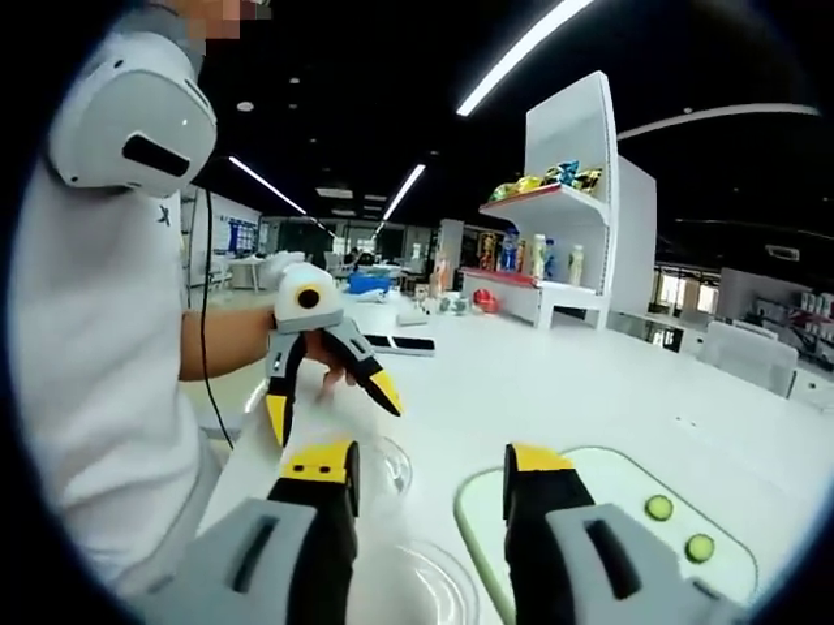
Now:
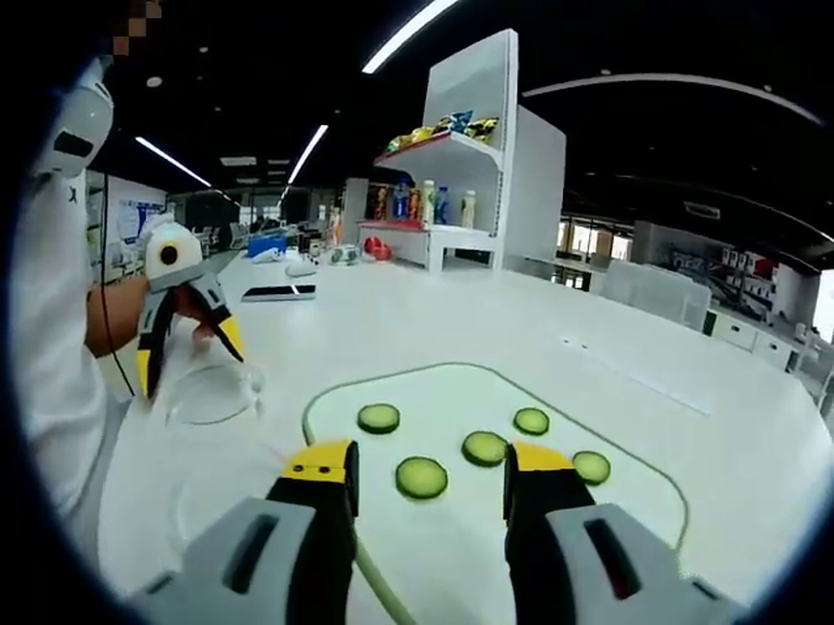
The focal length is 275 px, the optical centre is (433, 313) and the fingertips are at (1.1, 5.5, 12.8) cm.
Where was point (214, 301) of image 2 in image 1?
[359, 352]
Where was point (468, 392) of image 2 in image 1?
[606, 479]
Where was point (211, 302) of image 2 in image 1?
[356, 353]
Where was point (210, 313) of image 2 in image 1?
[355, 364]
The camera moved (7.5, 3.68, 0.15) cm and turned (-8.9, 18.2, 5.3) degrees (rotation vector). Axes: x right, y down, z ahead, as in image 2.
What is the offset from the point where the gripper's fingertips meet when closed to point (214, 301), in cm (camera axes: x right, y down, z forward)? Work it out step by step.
In image 1: (359, 352)
Lens distortion: too large to triangulate
Depth by eye ≈ 21.7 cm
Right of the camera ≈ -22.5 cm
Down from the camera ≈ -1.2 cm
From the fingertips = (right, down, depth) − fingertips = (-22.5, -1.2, 21.7) − (1.1, 5.5, 12.8) = (-23.6, -6.7, 8.9) cm
Between the fingers? no
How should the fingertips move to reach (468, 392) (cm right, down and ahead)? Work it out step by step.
In image 1: (606, 479)
Lens distortion: too large to triangulate
Depth by eye ≈ 25.4 cm
Right of the camera ≈ 3.4 cm
Down from the camera ≈ 7.6 cm
From the fingertips = (right, down, depth) − fingertips = (3.4, 7.6, 25.4) − (1.1, 5.5, 12.8) = (2.3, 2.1, 12.6) cm
Between the fingers? no
